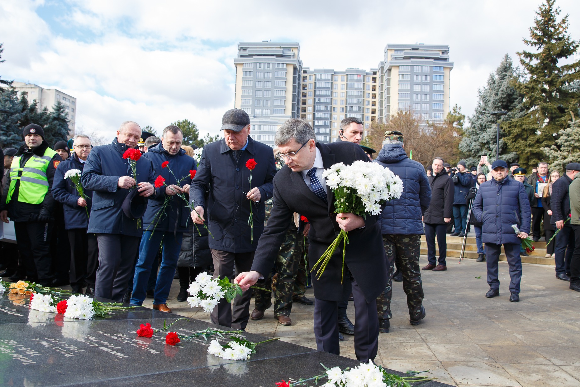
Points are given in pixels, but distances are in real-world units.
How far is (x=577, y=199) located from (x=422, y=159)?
31.9m

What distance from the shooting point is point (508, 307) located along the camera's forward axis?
261 inches

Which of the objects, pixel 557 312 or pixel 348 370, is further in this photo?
pixel 557 312

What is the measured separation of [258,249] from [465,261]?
981cm

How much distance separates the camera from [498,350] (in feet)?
14.8

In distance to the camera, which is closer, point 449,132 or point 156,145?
point 156,145

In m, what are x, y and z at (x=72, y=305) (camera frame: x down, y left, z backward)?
(0.84, 1.62, -3.33)

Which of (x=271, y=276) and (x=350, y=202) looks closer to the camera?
(x=350, y=202)

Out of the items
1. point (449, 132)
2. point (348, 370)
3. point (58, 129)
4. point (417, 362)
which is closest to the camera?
point (348, 370)

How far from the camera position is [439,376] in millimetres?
3681

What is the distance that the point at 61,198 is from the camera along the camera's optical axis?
6.13 metres

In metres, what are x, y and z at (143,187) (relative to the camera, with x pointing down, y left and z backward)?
(-0.06, 1.55, -4.74)

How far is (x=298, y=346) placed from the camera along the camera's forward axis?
9.64 feet

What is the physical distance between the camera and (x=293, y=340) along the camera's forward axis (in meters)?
4.62

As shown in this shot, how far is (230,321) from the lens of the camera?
4215 mm

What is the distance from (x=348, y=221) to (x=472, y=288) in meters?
6.23

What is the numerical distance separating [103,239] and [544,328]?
5294 millimetres

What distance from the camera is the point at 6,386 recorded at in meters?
1.94

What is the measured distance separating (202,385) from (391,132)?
4221 mm

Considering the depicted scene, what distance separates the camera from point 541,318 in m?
5.99

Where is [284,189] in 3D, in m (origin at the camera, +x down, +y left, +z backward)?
(-0.03, 0.04, -3.23)

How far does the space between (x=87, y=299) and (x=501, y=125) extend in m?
30.0

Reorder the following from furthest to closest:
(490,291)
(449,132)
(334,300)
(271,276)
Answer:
(449,132), (490,291), (271,276), (334,300)
